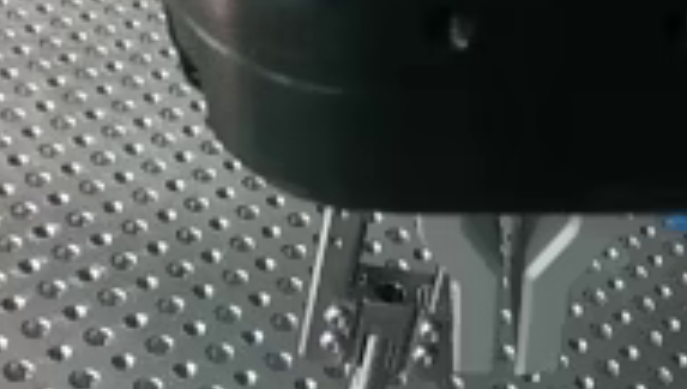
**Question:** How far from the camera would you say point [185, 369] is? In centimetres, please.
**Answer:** That's 36.5 cm.

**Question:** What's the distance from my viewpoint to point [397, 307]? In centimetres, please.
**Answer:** Maybe 21.7 cm.

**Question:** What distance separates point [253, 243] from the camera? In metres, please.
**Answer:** Looks like 0.421 m.

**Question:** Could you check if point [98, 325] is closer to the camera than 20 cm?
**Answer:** Nope.

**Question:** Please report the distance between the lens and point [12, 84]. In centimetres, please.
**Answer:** The depth is 48.2 cm.

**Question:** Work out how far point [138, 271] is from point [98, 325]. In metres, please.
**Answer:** About 0.031 m.

